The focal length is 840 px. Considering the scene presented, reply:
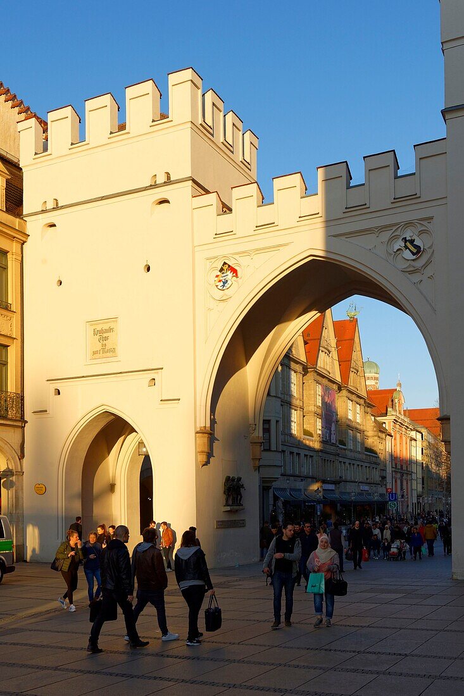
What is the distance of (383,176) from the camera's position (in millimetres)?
22016

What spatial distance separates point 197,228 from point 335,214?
435cm

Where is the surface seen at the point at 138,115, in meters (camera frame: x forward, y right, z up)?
(25.86, -2.87, 7.13)

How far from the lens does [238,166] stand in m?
28.4

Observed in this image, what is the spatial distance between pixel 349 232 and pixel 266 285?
2822 mm

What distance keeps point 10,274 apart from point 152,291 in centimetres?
510

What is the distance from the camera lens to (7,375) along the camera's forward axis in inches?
1049

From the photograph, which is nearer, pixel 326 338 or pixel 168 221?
pixel 168 221

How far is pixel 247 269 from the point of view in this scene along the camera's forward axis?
23875mm

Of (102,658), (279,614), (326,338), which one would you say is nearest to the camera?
(102,658)

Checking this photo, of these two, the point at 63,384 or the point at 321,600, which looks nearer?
the point at 321,600

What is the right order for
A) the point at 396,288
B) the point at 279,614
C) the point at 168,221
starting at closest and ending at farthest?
1. the point at 279,614
2. the point at 396,288
3. the point at 168,221

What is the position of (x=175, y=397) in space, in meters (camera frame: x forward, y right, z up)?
(24.30, -1.62, -1.43)

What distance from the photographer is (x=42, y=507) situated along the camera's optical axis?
85.6 feet

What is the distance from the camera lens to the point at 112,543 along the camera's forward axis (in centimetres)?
1050

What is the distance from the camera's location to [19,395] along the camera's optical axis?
87.7 ft

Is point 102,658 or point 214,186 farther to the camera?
point 214,186

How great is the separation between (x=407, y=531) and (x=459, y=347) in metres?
18.1

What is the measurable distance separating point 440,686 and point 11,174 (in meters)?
24.6

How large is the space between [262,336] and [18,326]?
7.84m

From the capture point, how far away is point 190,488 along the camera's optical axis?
2364 centimetres

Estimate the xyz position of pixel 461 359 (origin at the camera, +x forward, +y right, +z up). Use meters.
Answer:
(19.86, 5.41, -0.26)

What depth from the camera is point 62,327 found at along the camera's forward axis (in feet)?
87.0
